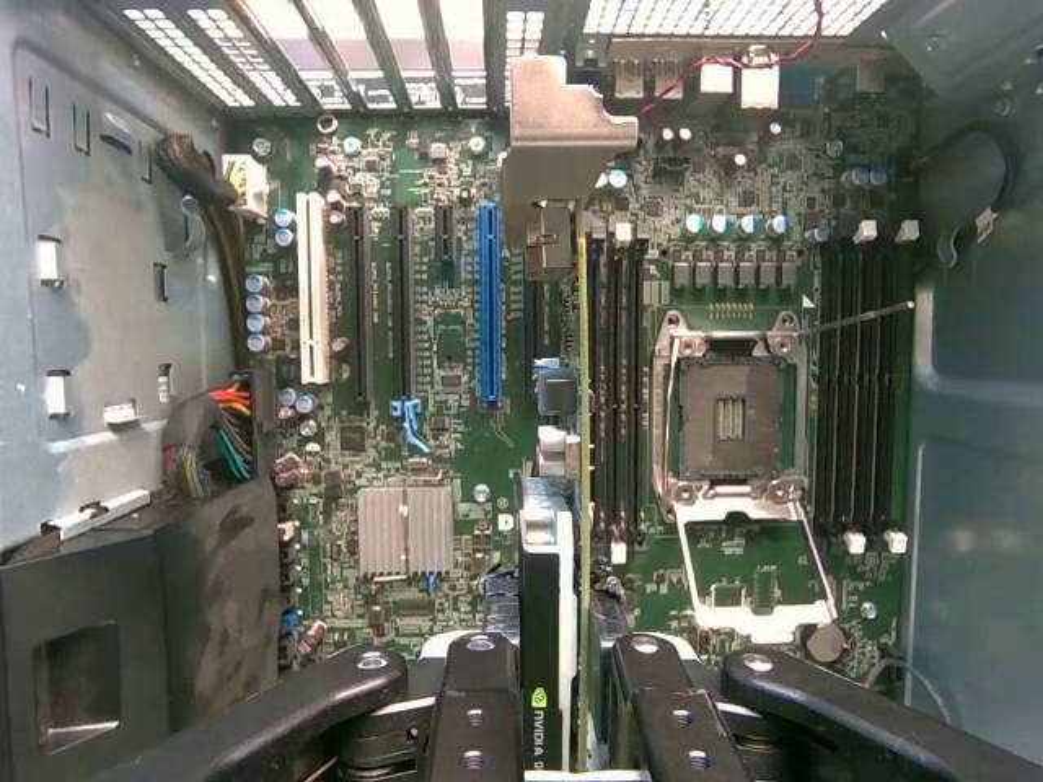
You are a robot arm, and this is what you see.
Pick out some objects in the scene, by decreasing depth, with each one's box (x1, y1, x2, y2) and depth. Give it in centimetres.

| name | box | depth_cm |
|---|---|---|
| black memory slot | [813, 248, 833, 531] | 30.9 |
| black memory slot | [825, 248, 844, 526] | 30.8 |
| black memory slot | [847, 246, 865, 528] | 30.7 |
| silver metal heatsink | [357, 485, 455, 577] | 30.7 |
| black memory slot | [838, 244, 859, 528] | 30.3 |
| black memory slot | [389, 207, 414, 399] | 30.2 |
| black memory slot | [345, 207, 373, 402] | 29.9 |
| green computer motherboard | [238, 75, 918, 676] | 29.9 |
| black memory slot | [601, 238, 626, 541] | 29.7 |
| black memory slot | [433, 205, 456, 287] | 29.7 |
| blue expansion slot | [479, 204, 502, 406] | 29.5 |
| black memory slot | [592, 238, 616, 539] | 29.4 |
| white expansion slot | [297, 192, 331, 384] | 29.2 |
| multicolored wire bundle | [163, 380, 253, 499] | 25.1 |

